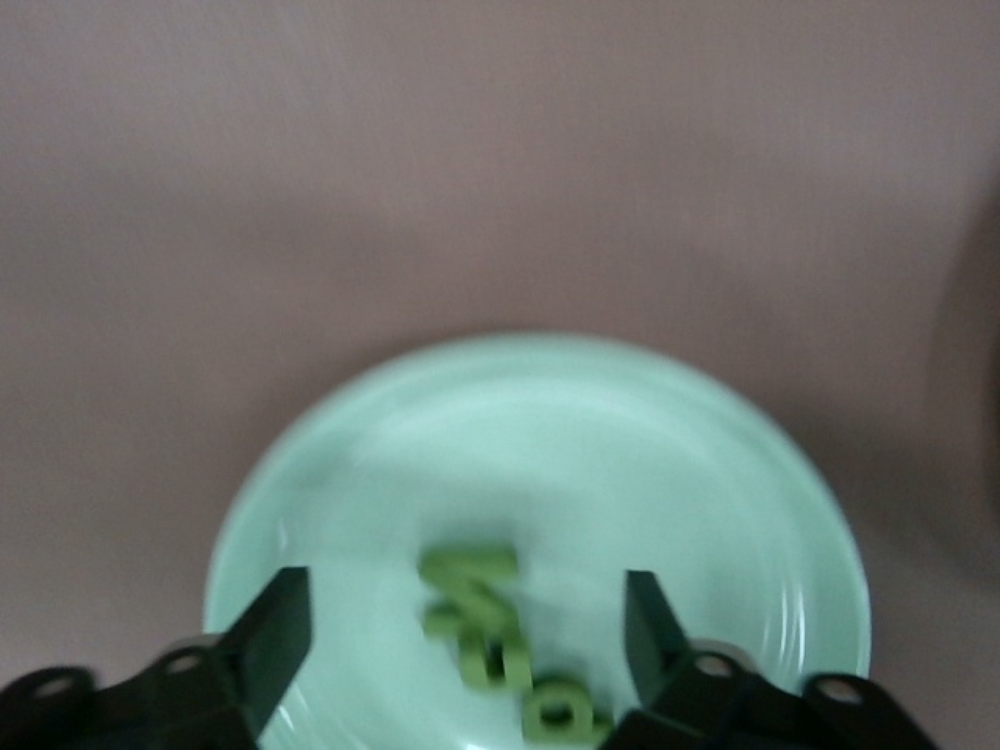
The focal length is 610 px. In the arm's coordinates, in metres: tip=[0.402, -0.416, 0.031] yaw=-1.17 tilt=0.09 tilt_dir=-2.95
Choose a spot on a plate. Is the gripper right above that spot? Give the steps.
Plate: at (596, 457)
Going straight down, the gripper lands at: (474, 560)
Offset right in the picture ≈ 0.039 m
Offset up in the picture ≈ 0.033 m
Picture right, in the arm's axes = (cos(yaw), sin(yaw)) = (cos(-1.17), sin(-1.17)) = (0.390, -0.921)
Picture up, in the arm's axes = (-sin(yaw), cos(yaw)) = (0.921, 0.390)
Move = offset right * picture right + offset up * picture up = 0.039 * (0.390, -0.921) + 0.033 * (0.921, 0.390) = (0.046, -0.023) m
New position = tip + move = (0.402, -0.416) + (0.046, -0.023) = (0.448, -0.439) m
Length of the move = sqrt(0.046^2 + (-0.023)^2) = 0.051 m
Lined up (within 0.02 m)? 0.051 >= 0.02, so no
